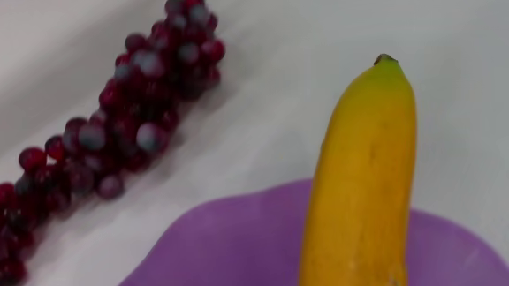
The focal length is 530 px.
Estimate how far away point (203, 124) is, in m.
0.396
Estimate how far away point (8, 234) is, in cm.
32.6
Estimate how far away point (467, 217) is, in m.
0.319
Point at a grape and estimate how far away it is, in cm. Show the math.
Position in the image: (111, 185)
Edges: (97, 187), (123, 187)
Size in pixels = 123 - 97 = 26 px
Real size ~ 1.7 cm
Depth = focal length * real size / size in pixels = 530 * 1.7 / 26 = 34.7 cm
